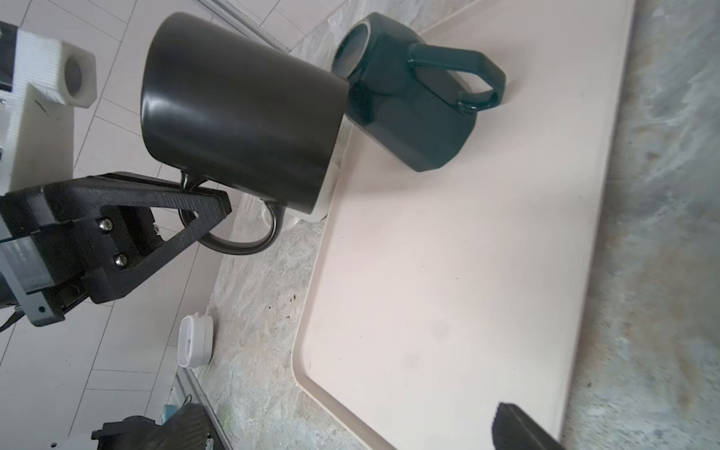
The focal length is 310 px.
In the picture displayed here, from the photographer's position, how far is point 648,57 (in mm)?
202

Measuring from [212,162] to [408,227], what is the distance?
0.185 m

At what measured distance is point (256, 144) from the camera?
0.183 metres

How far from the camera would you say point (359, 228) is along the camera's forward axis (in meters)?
0.364

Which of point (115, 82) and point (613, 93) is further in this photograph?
point (115, 82)

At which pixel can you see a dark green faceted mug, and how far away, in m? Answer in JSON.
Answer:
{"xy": [410, 109], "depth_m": 0.252}

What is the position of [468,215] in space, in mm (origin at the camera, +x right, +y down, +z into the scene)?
(88, -7, 260)

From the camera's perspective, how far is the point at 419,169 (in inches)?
12.16

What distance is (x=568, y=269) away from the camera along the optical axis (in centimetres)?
19.6

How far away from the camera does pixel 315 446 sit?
1.029 ft

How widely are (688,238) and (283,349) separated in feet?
1.303

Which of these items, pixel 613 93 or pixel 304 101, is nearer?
pixel 304 101

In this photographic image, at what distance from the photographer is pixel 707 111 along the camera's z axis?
17.5cm

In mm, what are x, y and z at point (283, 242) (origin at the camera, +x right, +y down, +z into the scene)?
(-127, 28, 510)

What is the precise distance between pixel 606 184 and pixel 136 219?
30.0 cm

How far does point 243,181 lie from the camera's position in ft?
0.642

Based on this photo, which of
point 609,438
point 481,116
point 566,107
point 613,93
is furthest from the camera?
point 481,116

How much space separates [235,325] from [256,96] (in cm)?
47.7
